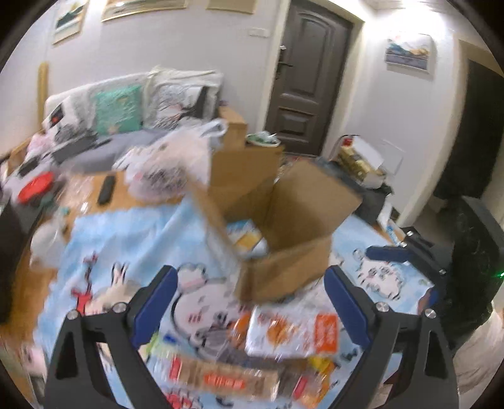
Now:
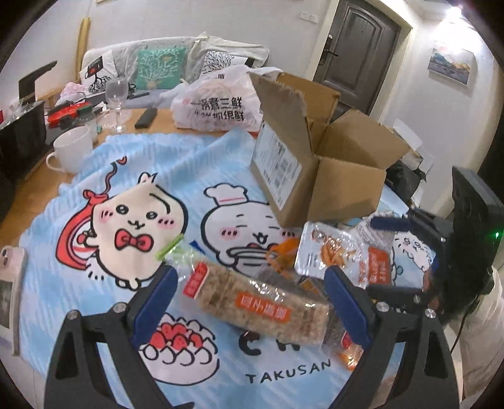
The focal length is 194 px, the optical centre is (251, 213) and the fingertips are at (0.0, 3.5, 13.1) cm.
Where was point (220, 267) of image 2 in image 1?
[189, 357]
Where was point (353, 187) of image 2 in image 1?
[295, 271]
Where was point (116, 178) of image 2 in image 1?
[93, 275]
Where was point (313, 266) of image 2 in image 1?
[261, 345]
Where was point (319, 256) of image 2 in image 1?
[266, 337]
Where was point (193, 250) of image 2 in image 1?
[168, 346]
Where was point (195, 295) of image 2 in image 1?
[177, 379]
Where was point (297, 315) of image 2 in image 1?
[250, 384]
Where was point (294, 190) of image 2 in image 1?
[238, 283]
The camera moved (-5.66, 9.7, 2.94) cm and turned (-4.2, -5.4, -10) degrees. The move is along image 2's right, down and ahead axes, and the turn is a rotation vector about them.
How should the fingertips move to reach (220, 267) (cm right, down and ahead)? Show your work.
Match in image 1: (189, 357)
Lens distortion: too large to triangulate
Depth ≈ 15.9 cm
Right of the camera ≈ -2.7 cm
Down from the camera ≈ 4.6 cm
From the fingertips = (right, down, depth) - fingertips = (-2.7, 4.6, 15.9) - (0.0, 3.5, 13.1) = (-2.7, 1.1, 2.8) cm
Between the fingers? no
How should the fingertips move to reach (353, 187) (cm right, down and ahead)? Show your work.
Match in image 1: (295, 271)
Lens distortion: too large to triangulate
Depth ≈ 20.7 cm
Right of the camera ≈ 12.2 cm
Down from the camera ≈ -3.0 cm
From the fingertips = (right, down, depth) - fingertips = (12.2, -3.0, 20.7) - (0.0, 3.5, 13.1) = (12.2, -6.5, 7.6) cm
Between the fingers? no
